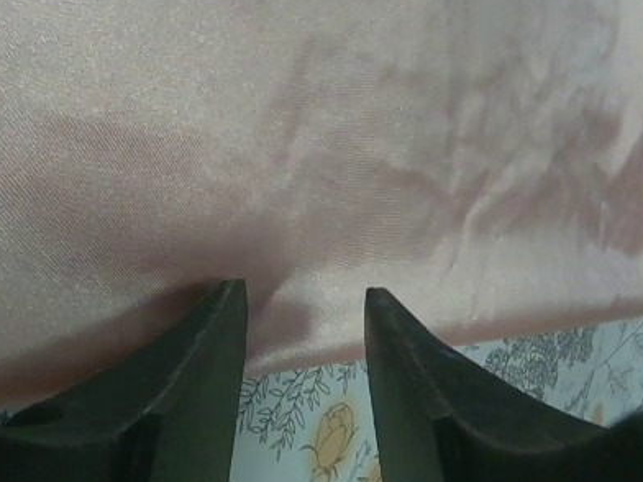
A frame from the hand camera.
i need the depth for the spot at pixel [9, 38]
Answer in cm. 10.6
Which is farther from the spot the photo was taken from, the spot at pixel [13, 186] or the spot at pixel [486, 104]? spot at pixel [486, 104]
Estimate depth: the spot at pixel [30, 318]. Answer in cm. 11.8
